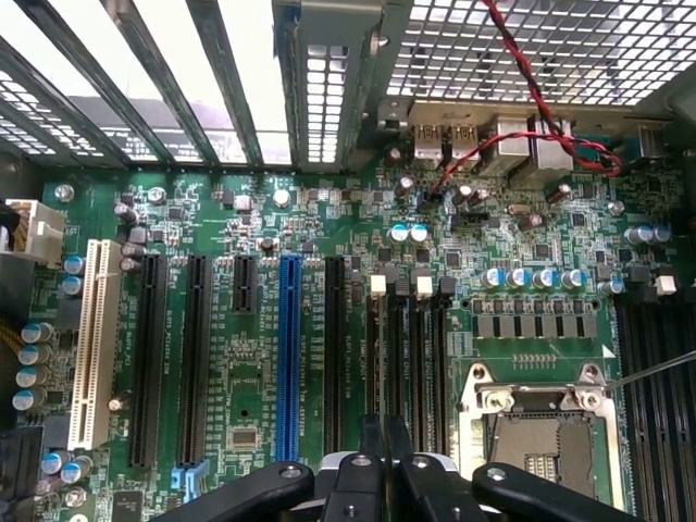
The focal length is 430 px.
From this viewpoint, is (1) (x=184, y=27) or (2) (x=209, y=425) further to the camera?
(2) (x=209, y=425)

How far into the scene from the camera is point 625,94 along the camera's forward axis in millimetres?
177

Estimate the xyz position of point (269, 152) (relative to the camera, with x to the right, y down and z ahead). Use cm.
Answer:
(-3.5, -5.0, 19.0)

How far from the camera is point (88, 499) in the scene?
0.586 ft

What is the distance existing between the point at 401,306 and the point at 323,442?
7.0cm

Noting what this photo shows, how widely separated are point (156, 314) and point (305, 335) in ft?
0.219

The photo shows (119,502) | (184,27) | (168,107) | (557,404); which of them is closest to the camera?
(184,27)

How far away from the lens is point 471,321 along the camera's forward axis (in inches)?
8.06

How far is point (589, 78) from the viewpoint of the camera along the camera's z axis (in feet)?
0.549

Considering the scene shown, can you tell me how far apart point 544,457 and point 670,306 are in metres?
0.097

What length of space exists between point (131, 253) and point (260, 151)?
73 mm

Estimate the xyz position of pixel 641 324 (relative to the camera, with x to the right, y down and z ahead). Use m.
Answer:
(0.144, 0.029, 0.208)

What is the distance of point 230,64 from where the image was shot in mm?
126

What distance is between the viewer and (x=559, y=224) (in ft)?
0.710

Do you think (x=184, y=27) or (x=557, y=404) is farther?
(x=557, y=404)

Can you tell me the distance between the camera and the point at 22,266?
7.36 inches

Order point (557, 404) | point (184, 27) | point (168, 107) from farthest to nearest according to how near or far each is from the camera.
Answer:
point (557, 404), point (168, 107), point (184, 27)

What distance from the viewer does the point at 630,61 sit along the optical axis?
15.6 centimetres

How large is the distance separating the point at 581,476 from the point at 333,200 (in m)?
0.173

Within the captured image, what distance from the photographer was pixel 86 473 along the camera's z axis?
0.177 metres

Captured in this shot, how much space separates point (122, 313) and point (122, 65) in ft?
0.357

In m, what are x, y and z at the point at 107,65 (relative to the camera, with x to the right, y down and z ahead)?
(-0.073, -0.061, 0.128)

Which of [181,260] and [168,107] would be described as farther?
[181,260]
